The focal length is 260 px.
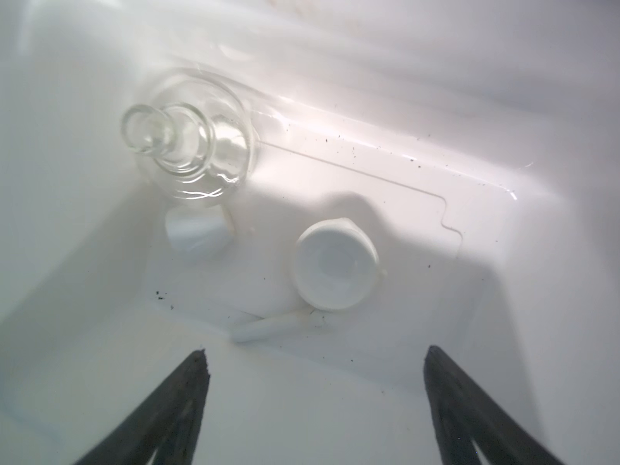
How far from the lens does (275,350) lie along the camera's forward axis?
0.24 m

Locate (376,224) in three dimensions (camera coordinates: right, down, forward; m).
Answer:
(0.054, -0.007, 0.209)

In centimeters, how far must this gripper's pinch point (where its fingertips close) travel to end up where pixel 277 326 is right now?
14.3

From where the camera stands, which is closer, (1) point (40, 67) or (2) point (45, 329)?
(1) point (40, 67)

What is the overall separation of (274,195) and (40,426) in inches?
7.25

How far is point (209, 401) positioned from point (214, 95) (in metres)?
0.21

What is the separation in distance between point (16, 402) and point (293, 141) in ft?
0.71

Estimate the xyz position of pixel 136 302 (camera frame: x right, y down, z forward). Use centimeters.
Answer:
(-14.9, 5.6, 23.0)

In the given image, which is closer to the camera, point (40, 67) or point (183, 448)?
point (183, 448)

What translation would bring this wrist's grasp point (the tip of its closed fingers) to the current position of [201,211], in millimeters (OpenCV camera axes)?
(-77, -58, 89)

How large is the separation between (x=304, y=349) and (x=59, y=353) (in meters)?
0.17

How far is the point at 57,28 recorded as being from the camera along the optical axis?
10.7cm

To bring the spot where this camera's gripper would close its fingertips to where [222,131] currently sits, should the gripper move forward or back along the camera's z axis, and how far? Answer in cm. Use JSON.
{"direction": "forward", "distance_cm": 6.2}

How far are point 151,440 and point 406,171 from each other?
0.20 metres

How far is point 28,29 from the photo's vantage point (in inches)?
4.00

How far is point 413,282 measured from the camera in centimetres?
21.6

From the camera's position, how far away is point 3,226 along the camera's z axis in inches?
4.81

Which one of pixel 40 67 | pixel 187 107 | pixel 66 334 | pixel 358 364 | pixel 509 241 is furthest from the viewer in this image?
pixel 358 364

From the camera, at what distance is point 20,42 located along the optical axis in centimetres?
10.2

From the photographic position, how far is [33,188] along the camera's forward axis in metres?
0.13

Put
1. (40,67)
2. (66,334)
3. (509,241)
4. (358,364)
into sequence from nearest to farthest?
1. (40,67)
2. (66,334)
3. (509,241)
4. (358,364)

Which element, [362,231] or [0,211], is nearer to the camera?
[0,211]

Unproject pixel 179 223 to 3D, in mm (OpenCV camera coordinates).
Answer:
(-91, -7, 183)

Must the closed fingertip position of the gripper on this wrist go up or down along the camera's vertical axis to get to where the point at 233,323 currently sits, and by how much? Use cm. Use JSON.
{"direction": "down", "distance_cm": 3.2}

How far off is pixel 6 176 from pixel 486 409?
0.20 meters

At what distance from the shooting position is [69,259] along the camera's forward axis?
15.9 centimetres

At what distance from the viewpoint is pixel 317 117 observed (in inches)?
7.75
